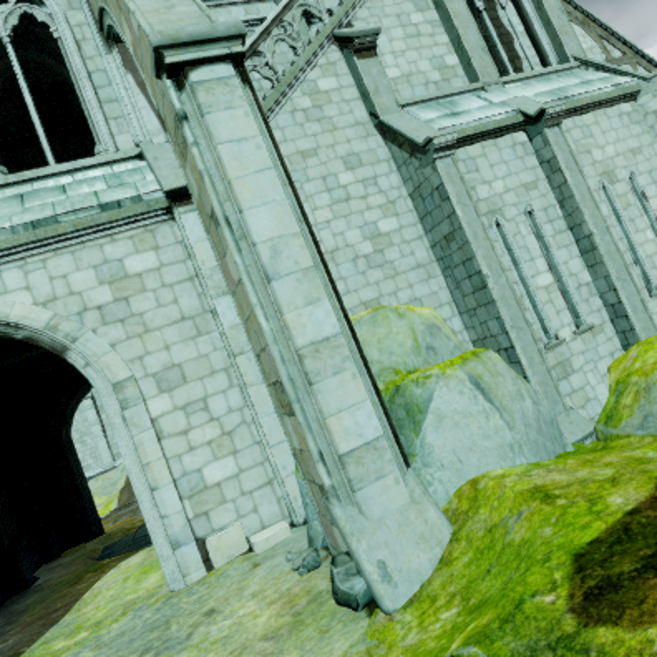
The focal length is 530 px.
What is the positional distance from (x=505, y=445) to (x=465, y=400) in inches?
25.3

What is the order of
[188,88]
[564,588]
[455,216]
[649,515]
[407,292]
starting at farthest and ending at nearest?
1. [407,292]
2. [455,216]
3. [188,88]
4. [649,515]
5. [564,588]

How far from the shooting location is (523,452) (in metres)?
5.88

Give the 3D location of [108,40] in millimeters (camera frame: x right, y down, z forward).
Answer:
(-4101, -5454, 10034)

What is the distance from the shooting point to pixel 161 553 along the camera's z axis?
858 centimetres

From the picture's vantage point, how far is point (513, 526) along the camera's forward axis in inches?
171

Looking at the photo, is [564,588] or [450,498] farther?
[450,498]

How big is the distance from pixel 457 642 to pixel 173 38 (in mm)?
5597

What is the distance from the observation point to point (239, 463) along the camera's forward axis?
896 centimetres

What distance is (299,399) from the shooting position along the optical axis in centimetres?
527

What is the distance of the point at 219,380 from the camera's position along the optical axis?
29.8 ft

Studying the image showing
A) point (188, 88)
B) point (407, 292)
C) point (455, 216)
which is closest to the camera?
point (188, 88)

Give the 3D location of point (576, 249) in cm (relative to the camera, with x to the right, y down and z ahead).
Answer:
(584, -187, 1188)

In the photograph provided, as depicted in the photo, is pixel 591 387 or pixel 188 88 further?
pixel 591 387

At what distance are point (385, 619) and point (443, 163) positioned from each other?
8.73 m

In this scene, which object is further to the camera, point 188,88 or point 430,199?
point 430,199

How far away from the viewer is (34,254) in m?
8.70

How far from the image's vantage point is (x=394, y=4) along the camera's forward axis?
1298 centimetres

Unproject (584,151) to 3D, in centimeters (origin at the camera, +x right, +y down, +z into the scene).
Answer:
(642, -443, 1246)

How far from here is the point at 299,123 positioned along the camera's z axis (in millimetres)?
11766

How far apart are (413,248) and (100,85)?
7079 millimetres

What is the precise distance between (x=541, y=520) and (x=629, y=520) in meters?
0.66

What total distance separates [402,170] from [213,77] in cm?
720
